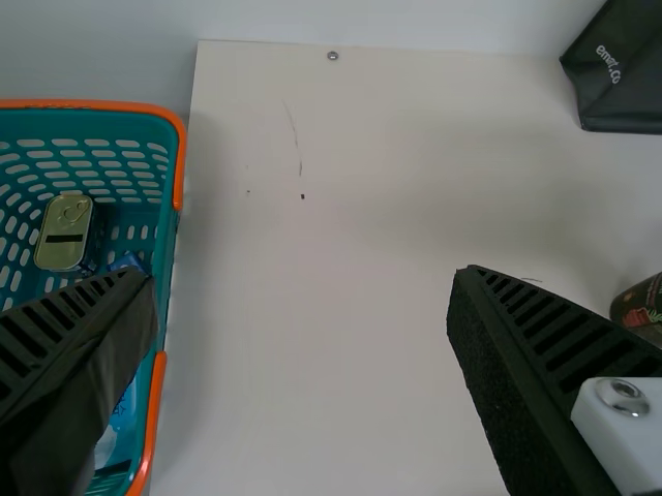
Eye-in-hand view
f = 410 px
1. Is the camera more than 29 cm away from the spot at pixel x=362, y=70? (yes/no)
Yes
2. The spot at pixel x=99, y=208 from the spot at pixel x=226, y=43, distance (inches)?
Roughly 10.6 in.
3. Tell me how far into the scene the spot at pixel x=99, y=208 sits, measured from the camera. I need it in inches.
Depth: 20.8 in.
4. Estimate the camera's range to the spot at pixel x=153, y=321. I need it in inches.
Approximately 4.3 in.
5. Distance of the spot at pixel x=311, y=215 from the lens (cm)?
Roughly 42.4 cm.
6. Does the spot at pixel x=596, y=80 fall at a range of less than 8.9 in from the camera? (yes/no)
No
